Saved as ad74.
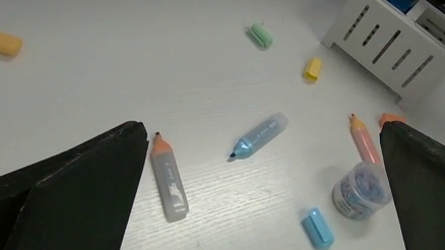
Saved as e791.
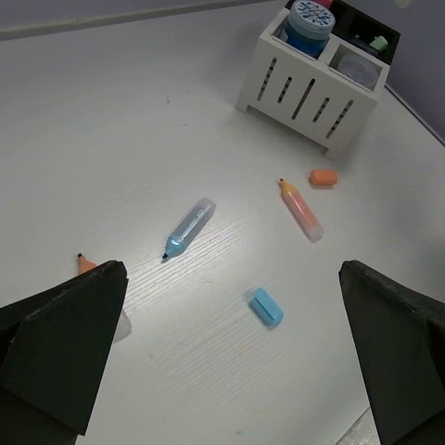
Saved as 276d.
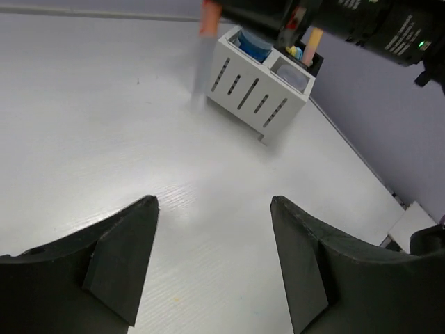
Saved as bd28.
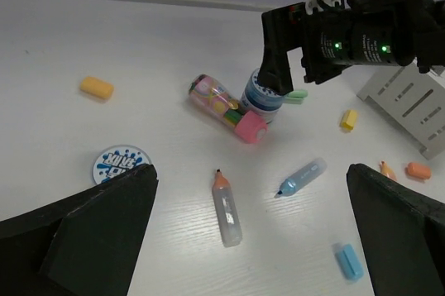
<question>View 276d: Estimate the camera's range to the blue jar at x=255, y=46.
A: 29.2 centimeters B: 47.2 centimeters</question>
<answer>B</answer>
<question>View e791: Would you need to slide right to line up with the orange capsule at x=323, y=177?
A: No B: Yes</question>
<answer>B</answer>
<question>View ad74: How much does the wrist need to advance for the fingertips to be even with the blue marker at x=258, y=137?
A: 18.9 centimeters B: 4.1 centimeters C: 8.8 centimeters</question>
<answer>A</answer>
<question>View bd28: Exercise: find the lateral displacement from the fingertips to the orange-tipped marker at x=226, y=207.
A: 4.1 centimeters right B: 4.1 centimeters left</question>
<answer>B</answer>
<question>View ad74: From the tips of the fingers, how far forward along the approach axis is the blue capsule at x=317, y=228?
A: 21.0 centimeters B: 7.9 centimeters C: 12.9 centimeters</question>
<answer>B</answer>
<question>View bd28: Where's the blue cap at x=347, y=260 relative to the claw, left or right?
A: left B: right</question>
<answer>B</answer>
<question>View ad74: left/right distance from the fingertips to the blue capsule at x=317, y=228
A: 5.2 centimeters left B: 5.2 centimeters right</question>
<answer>B</answer>
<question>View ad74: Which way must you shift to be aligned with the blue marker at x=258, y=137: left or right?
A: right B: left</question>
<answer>B</answer>
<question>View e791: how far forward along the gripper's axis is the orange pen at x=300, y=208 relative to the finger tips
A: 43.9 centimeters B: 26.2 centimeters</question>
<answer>B</answer>
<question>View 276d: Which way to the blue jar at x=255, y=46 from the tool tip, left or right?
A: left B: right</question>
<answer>B</answer>
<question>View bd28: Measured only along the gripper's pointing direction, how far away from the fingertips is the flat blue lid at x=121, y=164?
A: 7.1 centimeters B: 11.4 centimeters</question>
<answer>B</answer>
